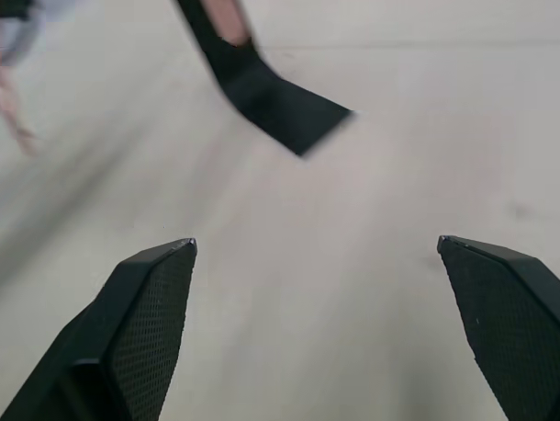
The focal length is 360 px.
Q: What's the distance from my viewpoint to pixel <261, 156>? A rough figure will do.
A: about 29 cm
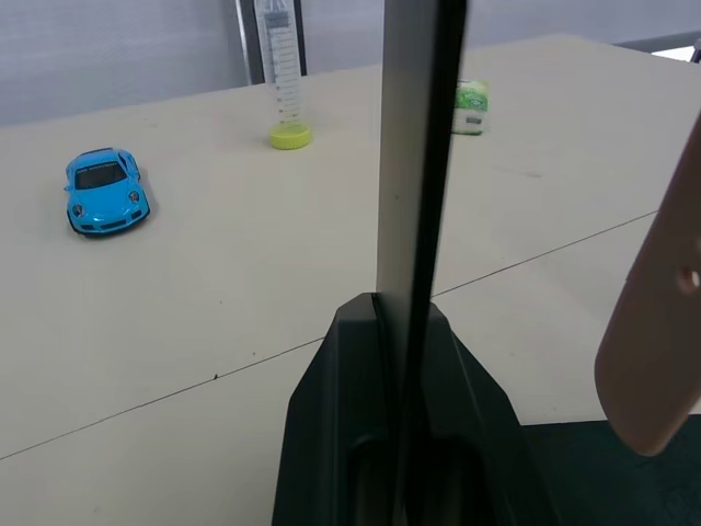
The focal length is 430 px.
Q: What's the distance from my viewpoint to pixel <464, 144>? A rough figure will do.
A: about 38 cm
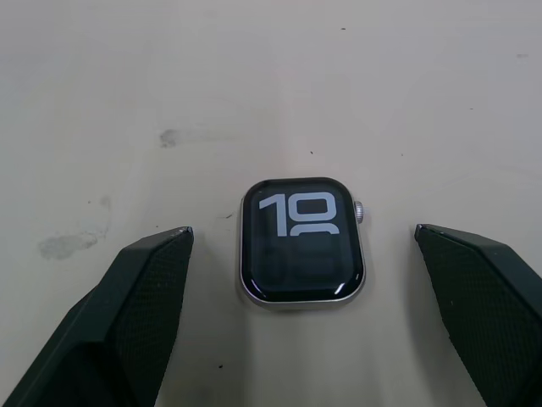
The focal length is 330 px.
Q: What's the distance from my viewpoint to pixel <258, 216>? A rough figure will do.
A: about 10 cm
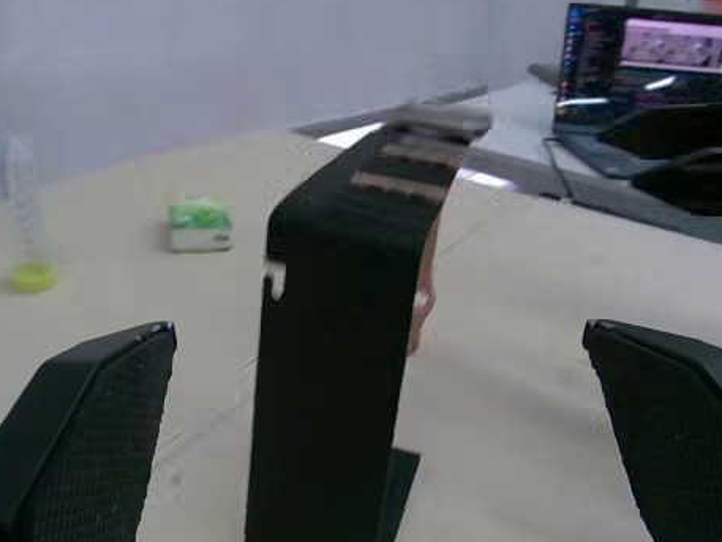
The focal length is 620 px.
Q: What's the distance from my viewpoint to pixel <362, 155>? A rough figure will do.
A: about 25 cm
